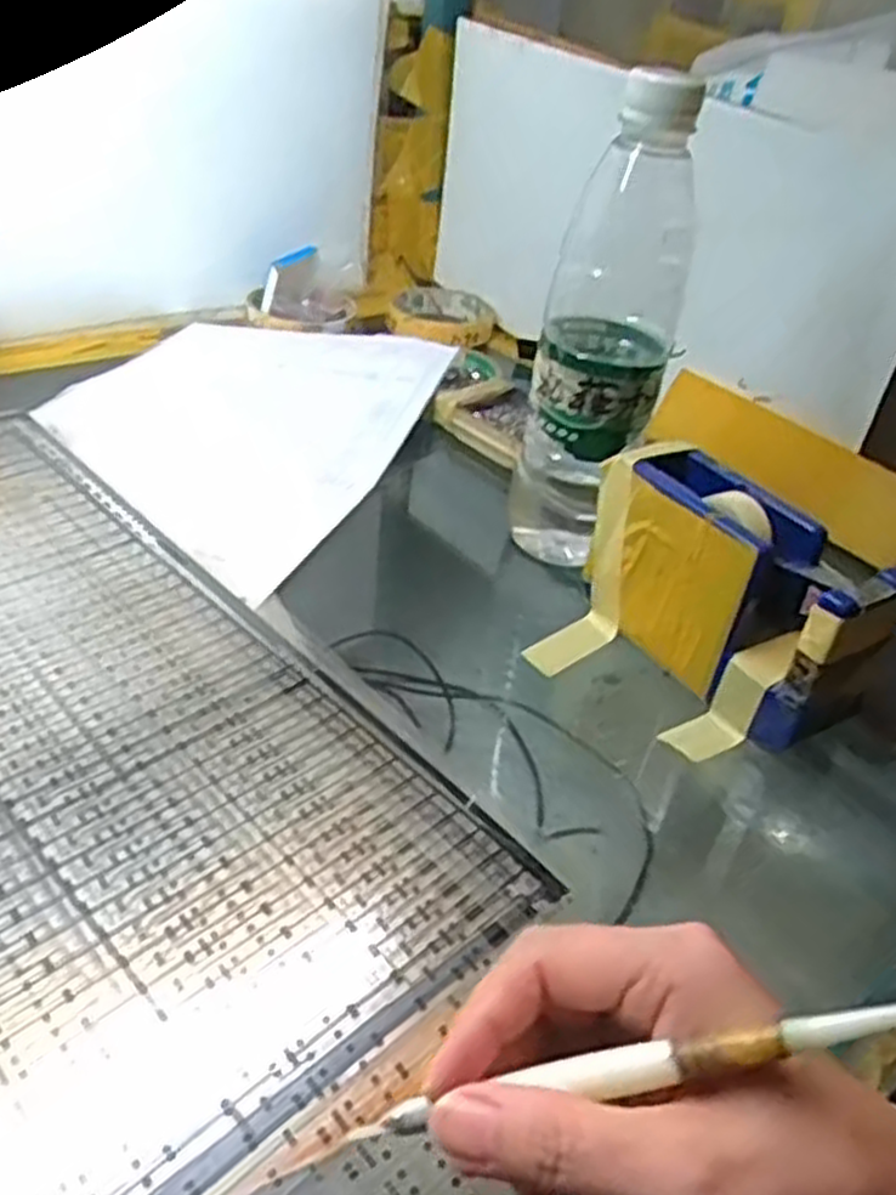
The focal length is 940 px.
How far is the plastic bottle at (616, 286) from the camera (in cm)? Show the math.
Opposite edges: (666, 69), (557, 567)
Actual size ≈ 24.3 cm
Size in the image = √((666 − 557)² + (567 − 69)²) = 510 px
Distance = focal length × actual size / size in the image = 940 × 24.3 / 510 = 44.8 cm
